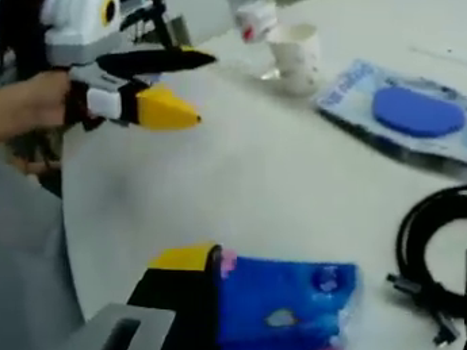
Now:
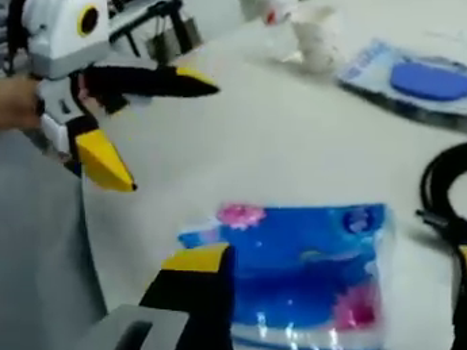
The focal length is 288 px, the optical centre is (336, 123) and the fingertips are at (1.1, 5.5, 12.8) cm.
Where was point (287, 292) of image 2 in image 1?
out of view
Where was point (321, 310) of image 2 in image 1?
out of view
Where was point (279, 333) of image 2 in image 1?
out of view
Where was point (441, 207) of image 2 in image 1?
[416, 269]
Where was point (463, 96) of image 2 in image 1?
[450, 132]
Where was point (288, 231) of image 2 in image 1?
[259, 285]
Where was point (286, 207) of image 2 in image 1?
[258, 258]
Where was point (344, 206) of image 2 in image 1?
[315, 262]
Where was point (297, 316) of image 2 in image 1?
out of view
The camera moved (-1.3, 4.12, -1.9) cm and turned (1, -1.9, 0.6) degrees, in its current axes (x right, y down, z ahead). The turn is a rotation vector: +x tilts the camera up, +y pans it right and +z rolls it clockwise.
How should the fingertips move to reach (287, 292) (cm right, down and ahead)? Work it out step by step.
Same point in image 1: out of view, so can't triangulate
Depth by eye ≈ 14.9 cm
Right of the camera ≈ -2.9 cm
Down from the camera ≈ 10.1 cm
Offset = (right, down, depth) - fingertips = (-2.9, 10.1, 14.9) - (1.1, 5.5, 12.8) = (-4.0, 4.6, 2.1) cm
Would closing now pinch that exact spot? no
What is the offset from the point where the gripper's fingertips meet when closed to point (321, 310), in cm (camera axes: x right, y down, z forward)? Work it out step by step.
Same point in image 1: out of view, so can't triangulate
Depth by eye ≈ 14.2 cm
Right of the camera ≈ -0.9 cm
Down from the camera ≈ 10.9 cm
Offset = (right, down, depth) - fingertips = (-0.9, 10.9, 14.2) - (1.1, 5.5, 12.8) = (-2.0, 5.4, 1.4) cm
Would closing now pinch that exact spot? no
